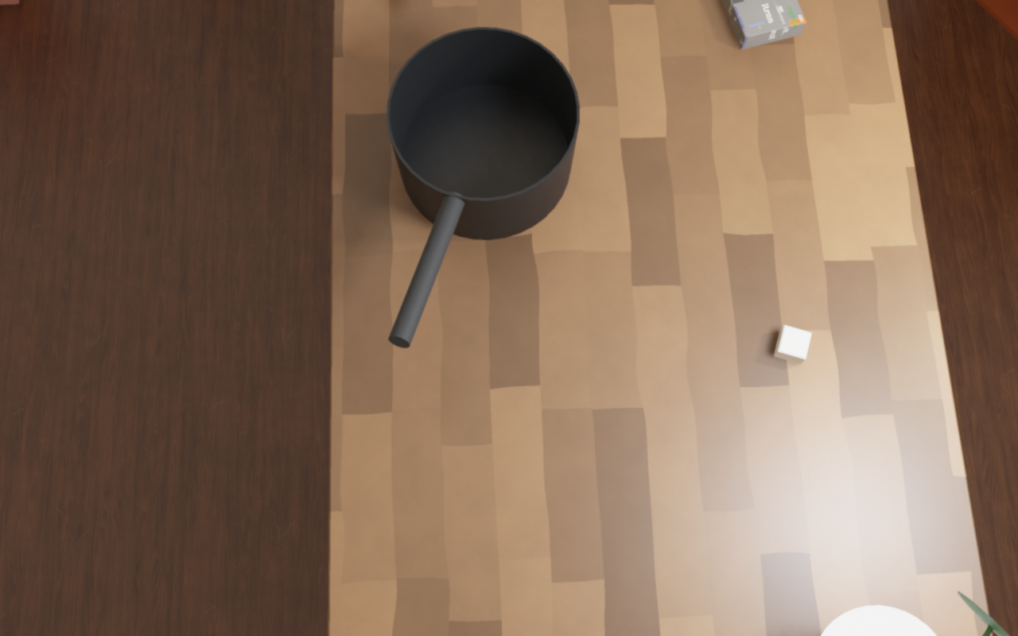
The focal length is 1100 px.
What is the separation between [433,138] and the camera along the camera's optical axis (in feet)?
4.098

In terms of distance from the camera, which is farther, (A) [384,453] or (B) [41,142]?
(B) [41,142]

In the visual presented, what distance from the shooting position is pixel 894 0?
2361 millimetres

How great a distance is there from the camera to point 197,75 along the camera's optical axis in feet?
7.577

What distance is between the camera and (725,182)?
1.237m

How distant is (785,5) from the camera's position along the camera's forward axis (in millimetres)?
1273

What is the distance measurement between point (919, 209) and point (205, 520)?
138.8 centimetres

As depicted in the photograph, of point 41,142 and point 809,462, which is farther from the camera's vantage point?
point 41,142

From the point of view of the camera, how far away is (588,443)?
114.8 cm

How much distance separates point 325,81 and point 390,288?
4.017 ft

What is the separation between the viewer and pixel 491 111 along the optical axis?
1.259 m

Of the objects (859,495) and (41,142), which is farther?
(41,142)

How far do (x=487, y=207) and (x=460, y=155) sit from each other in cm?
14.4

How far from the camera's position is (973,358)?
83.53 inches

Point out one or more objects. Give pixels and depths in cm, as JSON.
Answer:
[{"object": "block", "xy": [792, 344], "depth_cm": 115.7}]

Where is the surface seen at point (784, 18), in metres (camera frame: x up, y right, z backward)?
(0.345, 0.317, -1.268)

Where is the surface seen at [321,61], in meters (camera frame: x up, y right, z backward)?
(0.540, -0.394, -2.319)

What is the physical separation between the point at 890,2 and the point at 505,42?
148.4 cm
